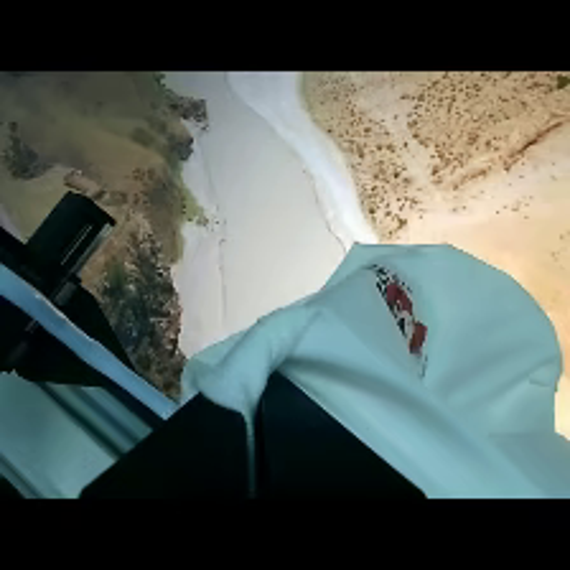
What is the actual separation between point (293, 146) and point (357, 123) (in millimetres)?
60

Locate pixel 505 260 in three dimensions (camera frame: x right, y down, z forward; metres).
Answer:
(0.192, -0.042, 0.437)

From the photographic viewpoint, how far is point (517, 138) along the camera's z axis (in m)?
0.450

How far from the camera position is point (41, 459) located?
0.591m

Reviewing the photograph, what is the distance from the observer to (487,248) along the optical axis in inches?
17.49

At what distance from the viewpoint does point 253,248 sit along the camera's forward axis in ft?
1.750

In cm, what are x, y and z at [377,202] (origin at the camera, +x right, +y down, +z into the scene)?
(10.9, -9.6, 49.0)

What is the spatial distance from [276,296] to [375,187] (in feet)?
0.412

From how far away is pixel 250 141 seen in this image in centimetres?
54.6

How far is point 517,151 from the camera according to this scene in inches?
17.63

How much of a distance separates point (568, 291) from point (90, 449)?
0.436 m

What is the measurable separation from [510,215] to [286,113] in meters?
0.220

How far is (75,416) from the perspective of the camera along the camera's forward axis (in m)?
0.583

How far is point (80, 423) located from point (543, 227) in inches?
17.54

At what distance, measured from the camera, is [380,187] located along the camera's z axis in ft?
1.613

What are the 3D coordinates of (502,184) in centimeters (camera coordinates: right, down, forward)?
(19.5, -10.1, 44.8)

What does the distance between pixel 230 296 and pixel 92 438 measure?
0.643 ft

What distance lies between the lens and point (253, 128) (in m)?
0.547
